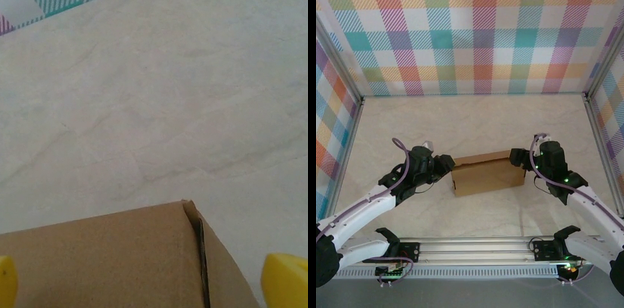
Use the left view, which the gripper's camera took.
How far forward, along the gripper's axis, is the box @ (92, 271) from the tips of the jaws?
The box @ (92, 271) is 8 mm ahead.
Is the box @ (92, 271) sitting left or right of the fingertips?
From what I can see, left.
